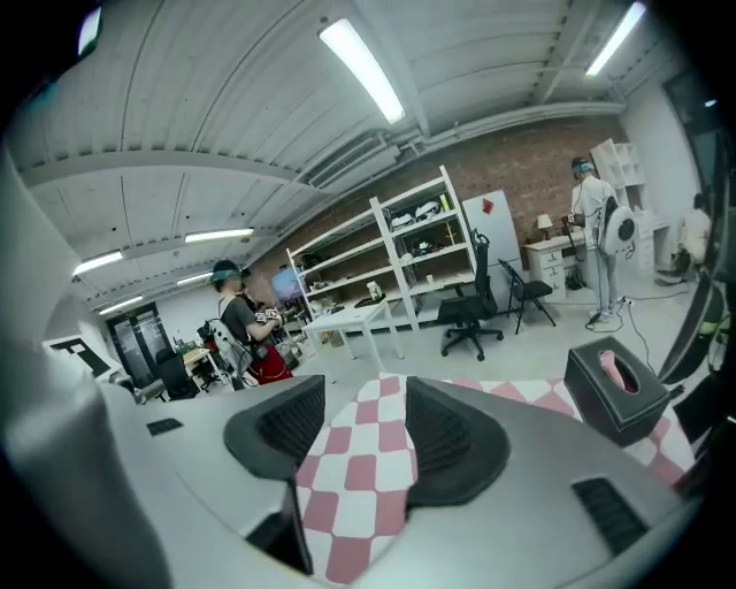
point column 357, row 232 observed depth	330 centimeters.
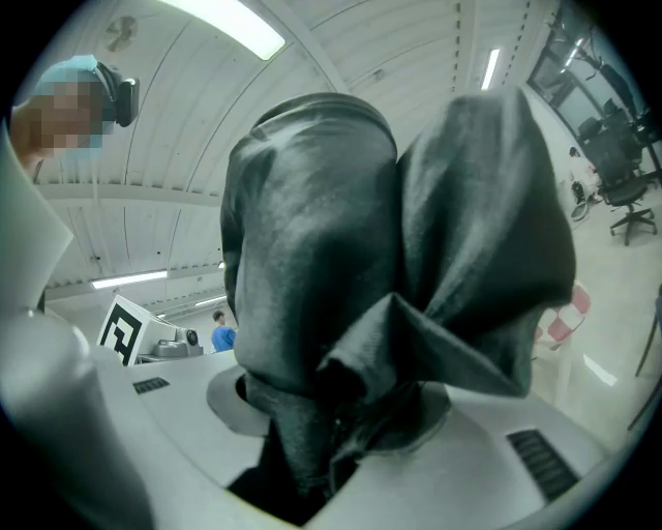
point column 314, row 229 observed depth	9 centimeters.
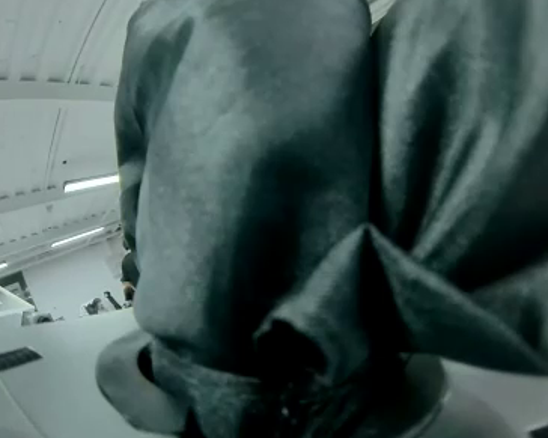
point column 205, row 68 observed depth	9 centimeters.
